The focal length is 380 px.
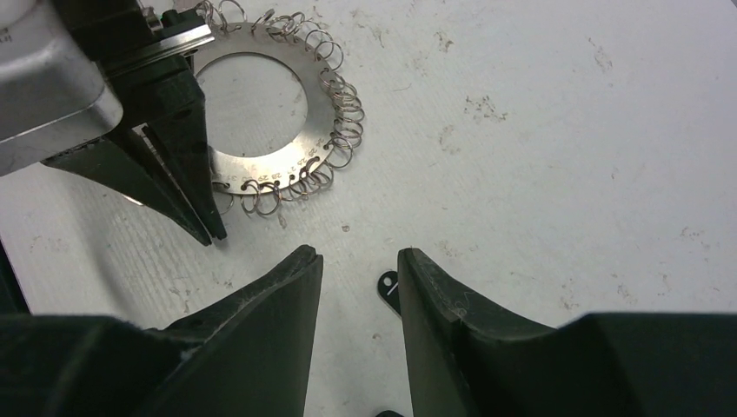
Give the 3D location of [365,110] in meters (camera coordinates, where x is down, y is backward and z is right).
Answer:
(-0.076, -0.297, 0.000)

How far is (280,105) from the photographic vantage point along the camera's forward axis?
28.5 cm

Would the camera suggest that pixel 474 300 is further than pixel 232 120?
No

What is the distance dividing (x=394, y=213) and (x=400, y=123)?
0.241 feet

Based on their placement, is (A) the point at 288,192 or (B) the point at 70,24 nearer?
(B) the point at 70,24

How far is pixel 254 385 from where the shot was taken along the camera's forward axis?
0.216ft

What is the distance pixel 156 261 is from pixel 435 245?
19.1cm

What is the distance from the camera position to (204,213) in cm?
20.8

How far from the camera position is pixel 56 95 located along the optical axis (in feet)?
0.264

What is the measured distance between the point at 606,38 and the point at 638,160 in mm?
127

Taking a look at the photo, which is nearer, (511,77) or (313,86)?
(313,86)

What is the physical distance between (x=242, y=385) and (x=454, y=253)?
0.236 m

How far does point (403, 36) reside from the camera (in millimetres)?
321

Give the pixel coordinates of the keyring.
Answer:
[318,108]

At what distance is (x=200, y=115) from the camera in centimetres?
15.8

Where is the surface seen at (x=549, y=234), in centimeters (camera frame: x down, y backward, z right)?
(2.2, -30.0, 14.7)

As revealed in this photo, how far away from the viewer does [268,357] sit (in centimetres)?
7.5

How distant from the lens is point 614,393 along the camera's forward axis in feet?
0.098
